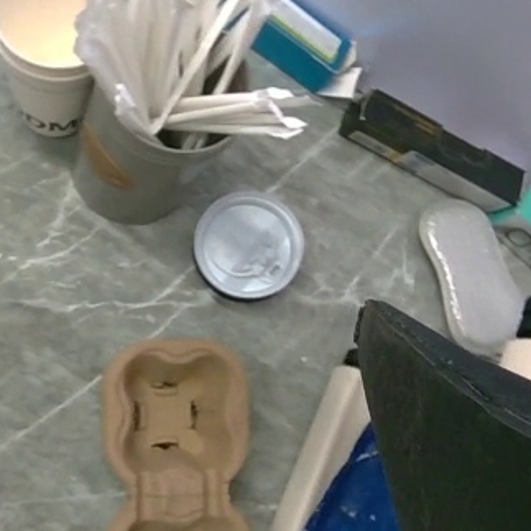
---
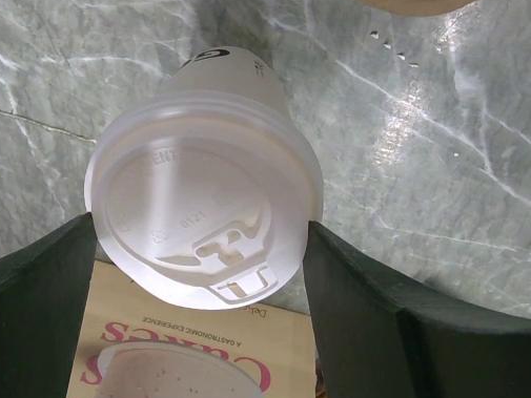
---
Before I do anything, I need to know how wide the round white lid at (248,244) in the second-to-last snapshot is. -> about 95 mm
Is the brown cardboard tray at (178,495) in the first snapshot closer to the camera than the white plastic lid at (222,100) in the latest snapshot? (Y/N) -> N
